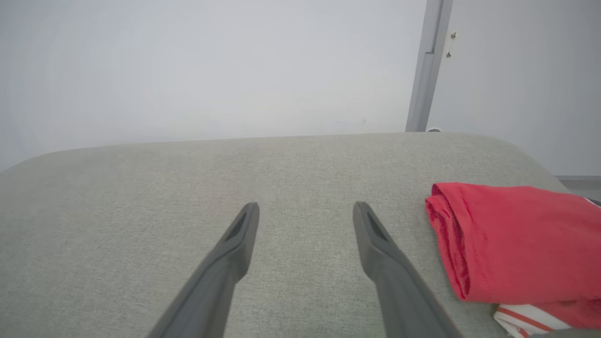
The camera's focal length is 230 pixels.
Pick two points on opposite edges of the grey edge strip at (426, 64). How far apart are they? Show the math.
Physical span ≈ 5.3 cm
Edge pixels: (417, 63), (439, 67)
Apparent span = √((439 - 417)² + (67 - 63)²) = 22 px
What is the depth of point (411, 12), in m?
0.47
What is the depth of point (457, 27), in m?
0.48
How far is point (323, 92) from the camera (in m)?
0.57
